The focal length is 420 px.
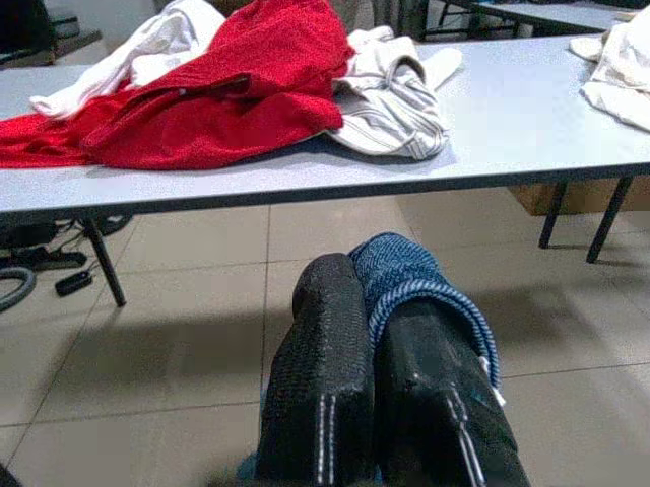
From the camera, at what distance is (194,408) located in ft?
3.099

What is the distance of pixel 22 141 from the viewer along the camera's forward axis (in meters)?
0.488

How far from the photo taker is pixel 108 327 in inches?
44.88

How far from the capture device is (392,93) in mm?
487

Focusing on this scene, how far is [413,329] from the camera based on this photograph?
0.209 ft

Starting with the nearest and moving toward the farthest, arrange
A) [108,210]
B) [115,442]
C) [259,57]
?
[108,210], [259,57], [115,442]

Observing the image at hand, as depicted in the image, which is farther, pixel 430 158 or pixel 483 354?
pixel 430 158

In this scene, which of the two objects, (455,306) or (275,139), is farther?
(275,139)

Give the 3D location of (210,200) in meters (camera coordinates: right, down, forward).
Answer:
(-0.108, -0.041, 0.378)

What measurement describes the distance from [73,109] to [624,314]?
52.15 inches

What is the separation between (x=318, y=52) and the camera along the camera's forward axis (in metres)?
0.480

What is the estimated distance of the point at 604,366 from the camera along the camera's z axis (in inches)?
39.38

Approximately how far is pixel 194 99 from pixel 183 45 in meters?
0.136

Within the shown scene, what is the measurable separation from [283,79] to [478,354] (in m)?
0.425

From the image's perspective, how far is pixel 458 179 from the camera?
40.2cm

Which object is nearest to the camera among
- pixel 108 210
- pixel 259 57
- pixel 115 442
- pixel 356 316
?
pixel 356 316

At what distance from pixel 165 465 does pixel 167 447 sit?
0.115 feet

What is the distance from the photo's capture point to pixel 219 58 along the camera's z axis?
445mm

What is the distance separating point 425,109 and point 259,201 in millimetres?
218

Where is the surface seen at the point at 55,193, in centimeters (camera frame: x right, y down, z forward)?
(-26.0, -5.0, 39.2)

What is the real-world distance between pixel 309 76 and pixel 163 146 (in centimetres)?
17.6

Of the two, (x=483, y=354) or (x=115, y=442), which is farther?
(x=115, y=442)

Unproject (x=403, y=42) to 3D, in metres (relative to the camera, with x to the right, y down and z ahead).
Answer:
(0.124, -0.337, 0.684)
